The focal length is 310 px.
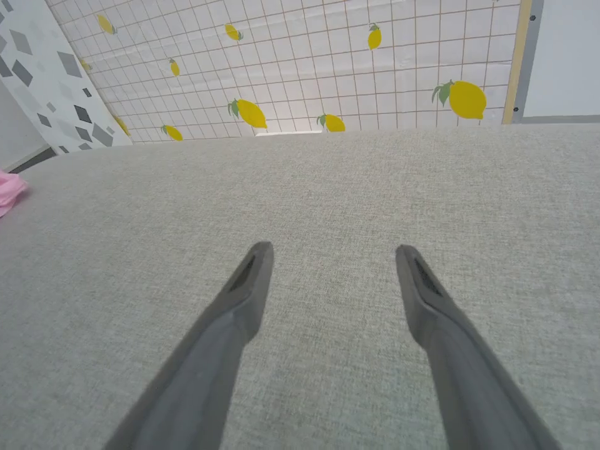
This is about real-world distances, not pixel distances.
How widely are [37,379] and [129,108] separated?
1.133 meters

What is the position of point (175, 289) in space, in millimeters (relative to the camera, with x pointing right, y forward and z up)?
(-72, 186, -38)

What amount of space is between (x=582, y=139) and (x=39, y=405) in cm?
38.3

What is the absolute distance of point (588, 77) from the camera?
2.238ft

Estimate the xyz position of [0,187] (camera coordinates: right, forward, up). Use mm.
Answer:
(-328, 353, 42)

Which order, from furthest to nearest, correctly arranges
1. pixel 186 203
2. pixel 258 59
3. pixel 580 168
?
pixel 258 59 > pixel 186 203 > pixel 580 168

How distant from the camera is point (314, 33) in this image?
2.312 ft

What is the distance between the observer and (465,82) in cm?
64.6

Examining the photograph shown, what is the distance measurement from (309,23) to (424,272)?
0.767m

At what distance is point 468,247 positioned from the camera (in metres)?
0.157

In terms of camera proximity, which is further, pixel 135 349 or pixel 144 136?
pixel 144 136

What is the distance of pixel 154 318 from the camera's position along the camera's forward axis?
17.4 cm

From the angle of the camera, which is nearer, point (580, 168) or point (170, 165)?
point (580, 168)

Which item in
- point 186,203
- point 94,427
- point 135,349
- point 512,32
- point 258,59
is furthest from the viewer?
point 258,59

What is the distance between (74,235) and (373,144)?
10.56 inches

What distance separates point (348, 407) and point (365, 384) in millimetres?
11

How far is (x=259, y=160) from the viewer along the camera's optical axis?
0.300 metres

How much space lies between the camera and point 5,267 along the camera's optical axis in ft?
0.845

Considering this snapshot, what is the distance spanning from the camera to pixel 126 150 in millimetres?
441

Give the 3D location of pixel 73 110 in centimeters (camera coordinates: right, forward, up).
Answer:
(-84.7, 120.4, 42.9)

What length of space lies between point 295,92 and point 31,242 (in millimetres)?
689

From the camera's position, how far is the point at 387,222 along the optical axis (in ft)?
0.616
